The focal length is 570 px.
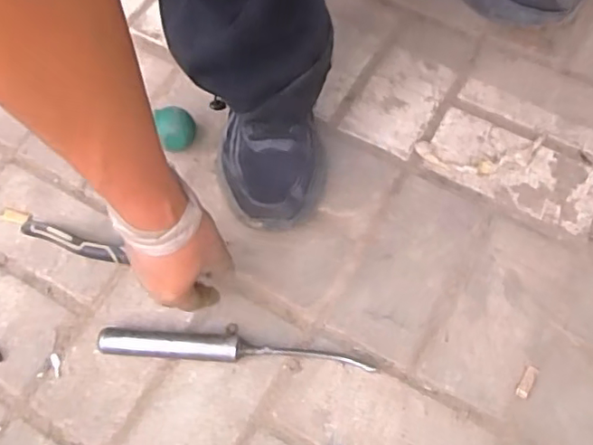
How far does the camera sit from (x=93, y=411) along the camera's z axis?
0.535 m

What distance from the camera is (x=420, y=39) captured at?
694 mm

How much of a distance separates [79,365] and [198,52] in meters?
0.316

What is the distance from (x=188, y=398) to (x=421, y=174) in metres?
0.331

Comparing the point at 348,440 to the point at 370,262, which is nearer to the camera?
the point at 348,440

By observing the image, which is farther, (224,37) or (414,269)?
(414,269)

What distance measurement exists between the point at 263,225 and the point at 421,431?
0.787ft

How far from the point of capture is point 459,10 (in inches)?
27.63

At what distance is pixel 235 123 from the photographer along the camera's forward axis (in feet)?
1.947

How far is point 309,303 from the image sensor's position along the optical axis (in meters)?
0.562

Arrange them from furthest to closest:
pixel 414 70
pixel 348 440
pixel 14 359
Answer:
1. pixel 414 70
2. pixel 14 359
3. pixel 348 440

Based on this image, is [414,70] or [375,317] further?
[414,70]

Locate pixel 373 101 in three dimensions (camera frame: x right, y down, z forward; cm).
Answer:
(8.9, -13.9, 65.4)

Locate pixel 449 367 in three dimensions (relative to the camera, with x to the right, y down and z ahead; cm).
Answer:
(14.3, 13.5, 52.6)

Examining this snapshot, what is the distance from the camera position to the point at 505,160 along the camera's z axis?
0.605 meters

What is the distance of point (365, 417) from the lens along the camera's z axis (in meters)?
0.515

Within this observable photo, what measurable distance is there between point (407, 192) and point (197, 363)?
0.278 meters

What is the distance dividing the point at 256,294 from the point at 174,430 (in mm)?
144

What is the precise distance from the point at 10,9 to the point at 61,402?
0.408 meters

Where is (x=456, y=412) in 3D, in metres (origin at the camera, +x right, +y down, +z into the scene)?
(0.144, 0.171, 0.508)

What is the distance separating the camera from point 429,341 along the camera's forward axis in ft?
1.773

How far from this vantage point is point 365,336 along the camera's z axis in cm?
54.4

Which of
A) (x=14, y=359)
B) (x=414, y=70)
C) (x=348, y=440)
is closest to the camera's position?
(x=348, y=440)
